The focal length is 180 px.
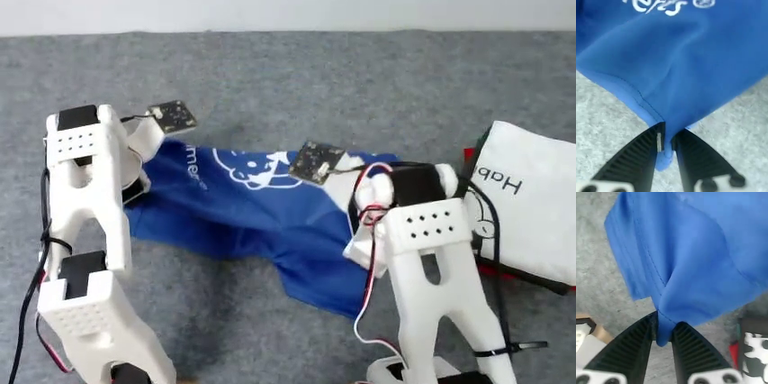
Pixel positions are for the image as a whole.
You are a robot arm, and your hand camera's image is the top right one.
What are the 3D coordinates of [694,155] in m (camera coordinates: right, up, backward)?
(0.012, -0.032, -0.098)

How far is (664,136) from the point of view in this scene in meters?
0.126

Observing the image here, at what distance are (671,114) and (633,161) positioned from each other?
44 millimetres

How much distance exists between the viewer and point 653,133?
0.118 meters

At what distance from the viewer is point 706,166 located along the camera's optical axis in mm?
89

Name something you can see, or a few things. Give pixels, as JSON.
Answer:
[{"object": "blue shirt", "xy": [702, 60]}]

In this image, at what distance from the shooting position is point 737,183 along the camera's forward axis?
7.4 centimetres

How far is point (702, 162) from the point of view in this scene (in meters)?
0.092

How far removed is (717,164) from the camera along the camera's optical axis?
0.090 metres

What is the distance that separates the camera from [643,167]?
90mm

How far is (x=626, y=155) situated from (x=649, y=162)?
0.041 ft

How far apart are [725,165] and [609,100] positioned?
0.112 metres

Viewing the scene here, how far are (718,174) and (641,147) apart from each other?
0.044m

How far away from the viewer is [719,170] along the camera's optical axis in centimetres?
8.6

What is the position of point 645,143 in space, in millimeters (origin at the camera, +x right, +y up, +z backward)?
(-16, -28, -108)
